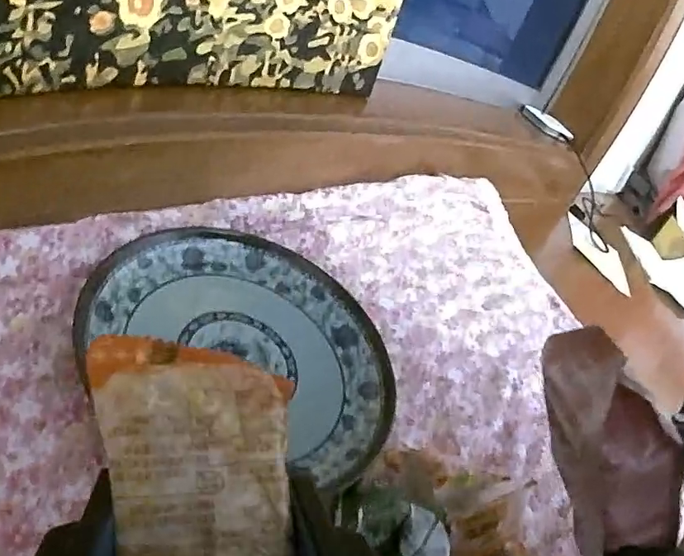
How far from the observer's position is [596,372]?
12.7 centimetres

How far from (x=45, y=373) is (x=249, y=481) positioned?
0.515ft

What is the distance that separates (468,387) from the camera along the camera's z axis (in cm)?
33.1

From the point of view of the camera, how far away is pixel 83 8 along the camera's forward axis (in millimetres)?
219

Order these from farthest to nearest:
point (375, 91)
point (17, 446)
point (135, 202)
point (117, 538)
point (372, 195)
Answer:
point (375, 91), point (372, 195), point (135, 202), point (17, 446), point (117, 538)

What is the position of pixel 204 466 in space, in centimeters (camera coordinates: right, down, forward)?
(-2.8, 3.9, 9.7)

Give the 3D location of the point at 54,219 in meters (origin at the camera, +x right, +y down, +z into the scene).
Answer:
(-0.154, -0.037, 0.243)

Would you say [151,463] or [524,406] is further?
[524,406]

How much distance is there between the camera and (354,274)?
1.178ft

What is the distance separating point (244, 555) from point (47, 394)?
0.518ft

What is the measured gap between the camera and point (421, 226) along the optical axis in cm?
43.5

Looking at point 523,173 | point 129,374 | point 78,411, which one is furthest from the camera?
point 523,173

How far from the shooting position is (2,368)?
0.622 ft

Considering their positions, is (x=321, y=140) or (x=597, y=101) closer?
(x=321, y=140)

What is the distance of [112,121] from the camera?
24.4cm

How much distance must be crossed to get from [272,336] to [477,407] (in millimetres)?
146

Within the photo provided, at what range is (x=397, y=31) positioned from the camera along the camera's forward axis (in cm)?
47.2

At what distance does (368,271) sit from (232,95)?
15.5 centimetres

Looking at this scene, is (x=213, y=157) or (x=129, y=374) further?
(x=213, y=157)

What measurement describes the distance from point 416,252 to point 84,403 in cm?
29.3

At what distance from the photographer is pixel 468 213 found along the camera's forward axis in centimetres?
49.5

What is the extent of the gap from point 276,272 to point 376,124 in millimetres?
161

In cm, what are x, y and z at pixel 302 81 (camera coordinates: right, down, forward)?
(-2.2, -14.8, 36.2)
